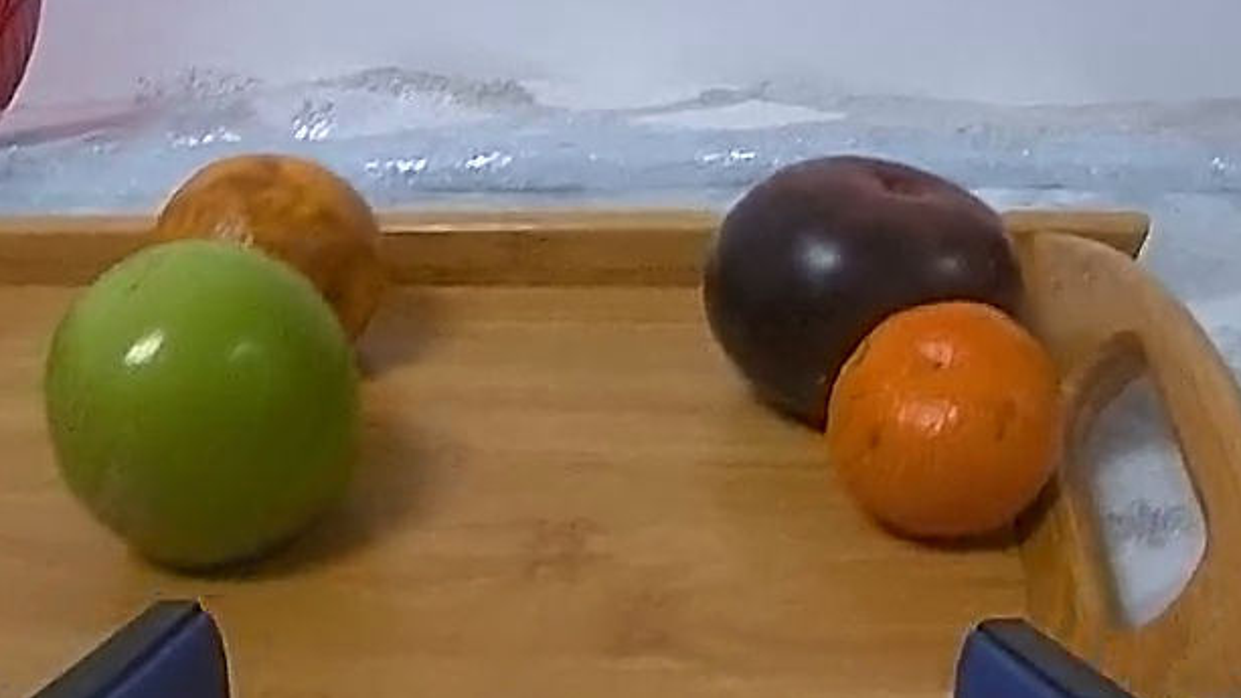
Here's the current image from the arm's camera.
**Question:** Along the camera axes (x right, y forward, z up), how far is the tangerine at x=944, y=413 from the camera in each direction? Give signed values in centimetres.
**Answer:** [5.8, 24.9, -2.5]

